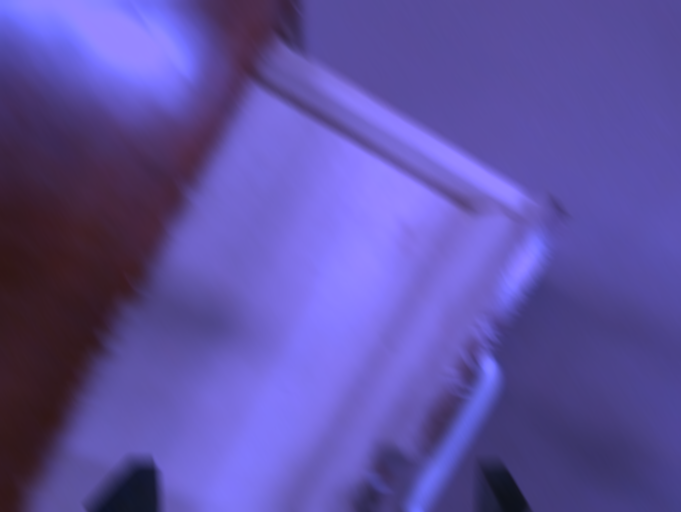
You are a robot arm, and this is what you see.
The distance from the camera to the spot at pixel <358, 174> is 12.1 in.
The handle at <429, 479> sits 11.2 in from the camera.
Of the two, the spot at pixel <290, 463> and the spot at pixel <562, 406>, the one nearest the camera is the spot at pixel <290, 463>.
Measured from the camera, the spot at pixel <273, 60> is 10.1 in away.
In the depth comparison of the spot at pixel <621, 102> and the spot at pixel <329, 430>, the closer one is the spot at pixel <329, 430>.
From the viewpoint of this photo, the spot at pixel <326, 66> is 16.6 in away.
